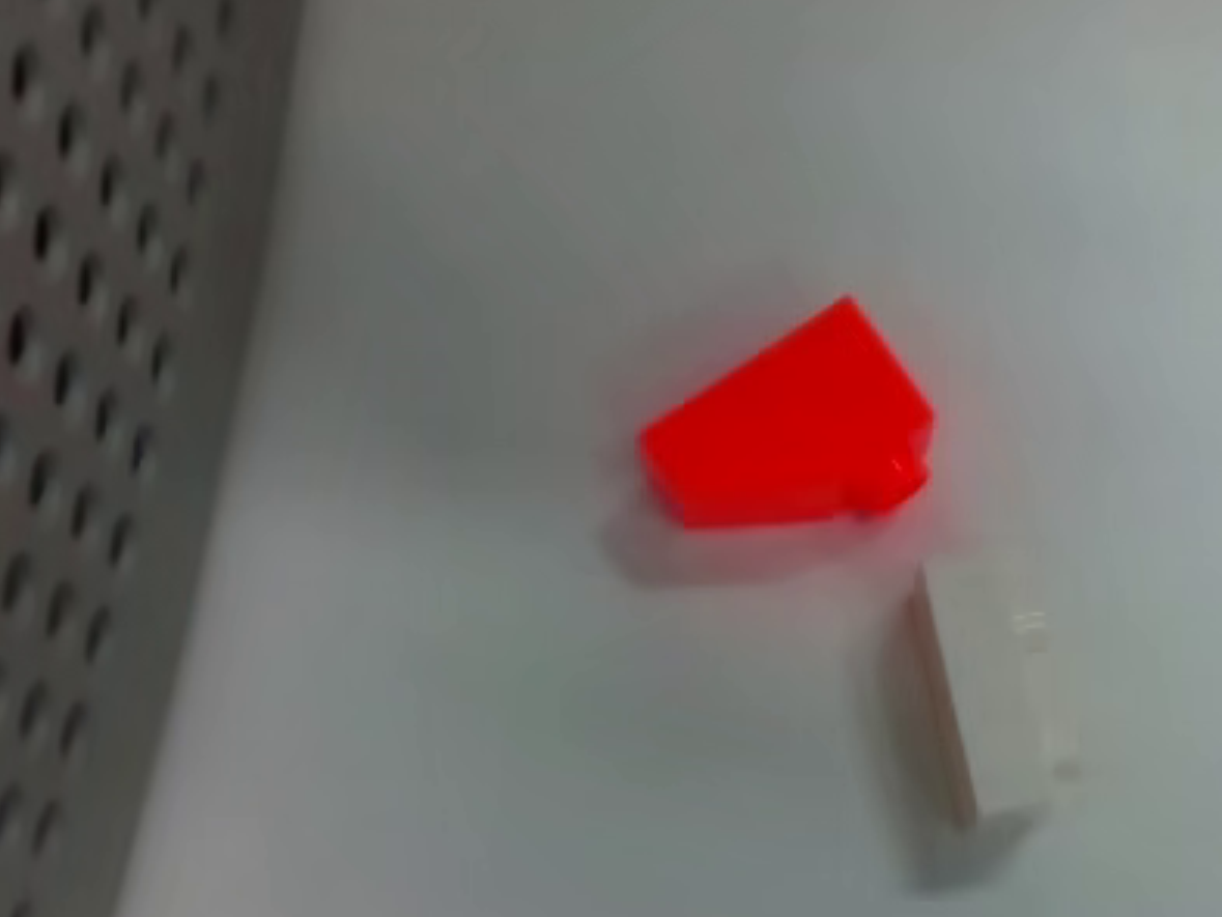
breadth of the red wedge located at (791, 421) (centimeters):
2
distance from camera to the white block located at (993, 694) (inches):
9
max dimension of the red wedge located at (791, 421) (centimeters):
3
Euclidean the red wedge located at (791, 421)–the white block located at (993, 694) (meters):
0.04
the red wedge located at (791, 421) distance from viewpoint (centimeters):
23
